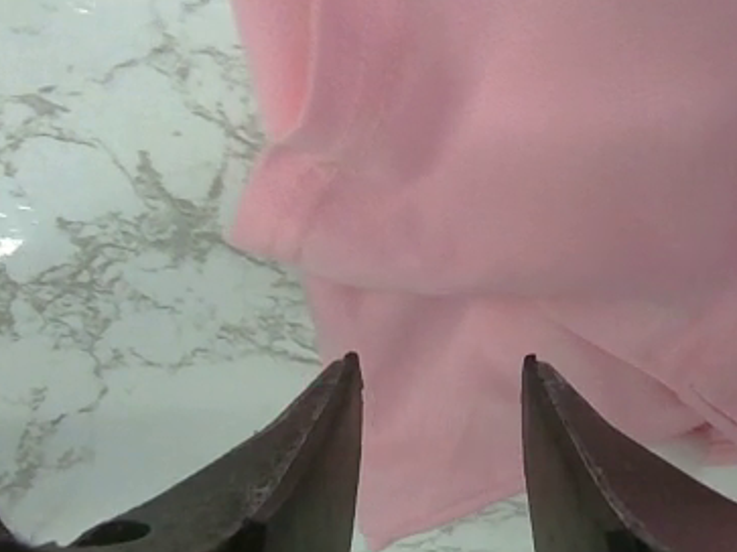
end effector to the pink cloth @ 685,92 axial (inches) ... 2.3
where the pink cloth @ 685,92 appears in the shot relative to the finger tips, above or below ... above
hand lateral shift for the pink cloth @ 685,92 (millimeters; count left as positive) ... -52
